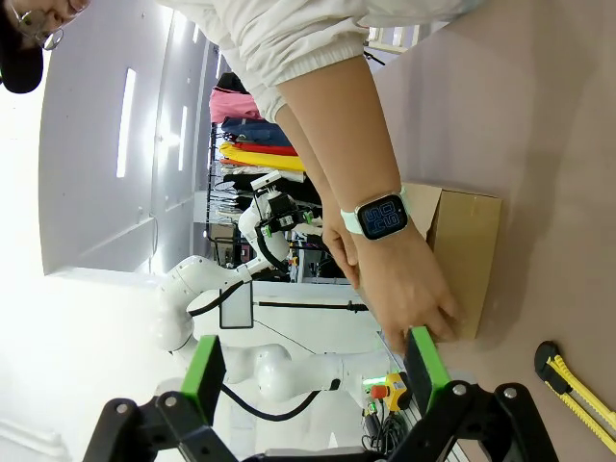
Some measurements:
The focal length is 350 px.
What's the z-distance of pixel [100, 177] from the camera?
2.63 metres.
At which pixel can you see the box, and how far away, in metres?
[465, 260], 0.37 metres
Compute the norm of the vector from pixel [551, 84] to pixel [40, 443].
3.74 metres.
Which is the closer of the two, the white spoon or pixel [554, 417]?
I can't tell, because I don't see any white spoon.
